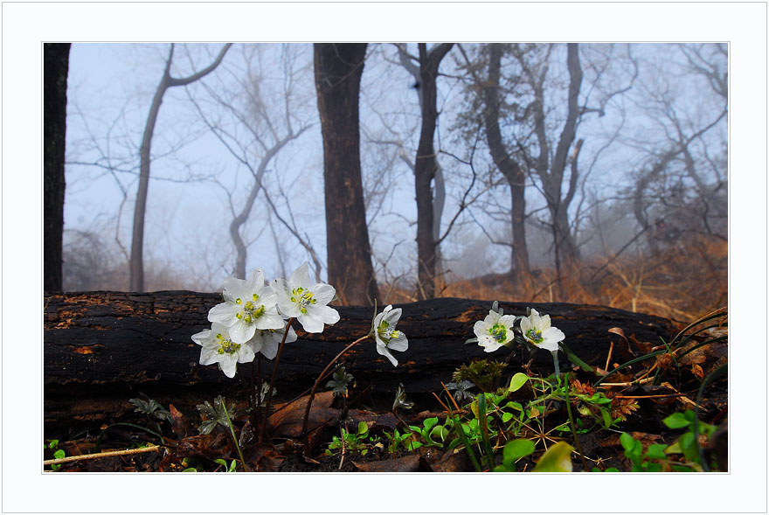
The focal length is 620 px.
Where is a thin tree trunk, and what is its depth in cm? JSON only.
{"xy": [342, 171], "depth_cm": 287.0}
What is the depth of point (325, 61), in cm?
301.7
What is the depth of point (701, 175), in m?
3.802
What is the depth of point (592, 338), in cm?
140.7
